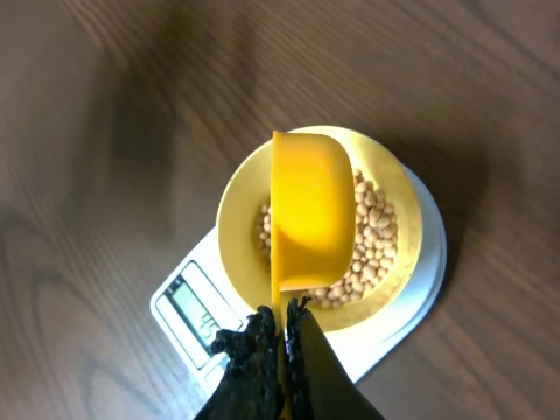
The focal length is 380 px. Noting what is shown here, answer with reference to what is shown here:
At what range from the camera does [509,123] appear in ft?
0.890

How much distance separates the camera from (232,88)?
13.79 inches

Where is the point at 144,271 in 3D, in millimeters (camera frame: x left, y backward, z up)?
(123, -340, -55)

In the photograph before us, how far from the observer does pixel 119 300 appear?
34.2 centimetres

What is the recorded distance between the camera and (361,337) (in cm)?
24.1

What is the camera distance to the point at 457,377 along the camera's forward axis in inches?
9.83

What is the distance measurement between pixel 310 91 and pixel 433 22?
4.33 inches

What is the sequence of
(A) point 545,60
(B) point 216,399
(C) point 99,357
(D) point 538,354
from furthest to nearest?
(C) point 99,357 → (A) point 545,60 → (D) point 538,354 → (B) point 216,399

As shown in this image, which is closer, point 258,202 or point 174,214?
point 258,202

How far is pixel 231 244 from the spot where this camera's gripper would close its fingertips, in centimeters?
14.7

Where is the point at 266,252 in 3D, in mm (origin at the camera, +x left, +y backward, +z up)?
(9, -256, -29)

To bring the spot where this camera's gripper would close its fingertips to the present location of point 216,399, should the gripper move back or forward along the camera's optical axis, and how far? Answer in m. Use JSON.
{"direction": "back", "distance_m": 0.034}

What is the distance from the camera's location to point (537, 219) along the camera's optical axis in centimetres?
25.4

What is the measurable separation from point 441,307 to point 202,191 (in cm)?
21.2

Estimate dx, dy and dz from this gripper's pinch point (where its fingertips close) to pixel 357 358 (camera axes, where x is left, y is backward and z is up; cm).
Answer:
(-5.3, -15.4, -6.3)

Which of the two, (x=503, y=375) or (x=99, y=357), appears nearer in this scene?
(x=503, y=375)

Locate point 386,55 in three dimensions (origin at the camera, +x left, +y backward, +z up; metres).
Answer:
(-0.087, -0.310, 0.127)

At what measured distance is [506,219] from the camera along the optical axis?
260 mm

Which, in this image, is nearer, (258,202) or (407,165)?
(258,202)

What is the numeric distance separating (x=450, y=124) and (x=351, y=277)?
0.467 ft

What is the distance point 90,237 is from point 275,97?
22.5 cm

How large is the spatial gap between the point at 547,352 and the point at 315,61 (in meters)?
0.273

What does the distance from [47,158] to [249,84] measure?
9.56 inches

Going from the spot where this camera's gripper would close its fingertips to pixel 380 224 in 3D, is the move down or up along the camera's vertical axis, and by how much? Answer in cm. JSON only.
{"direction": "up", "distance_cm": 2.5}

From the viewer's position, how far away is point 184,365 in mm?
309

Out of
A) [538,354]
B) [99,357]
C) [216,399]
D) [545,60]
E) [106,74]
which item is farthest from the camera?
[106,74]

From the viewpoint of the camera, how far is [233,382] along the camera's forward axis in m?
0.066
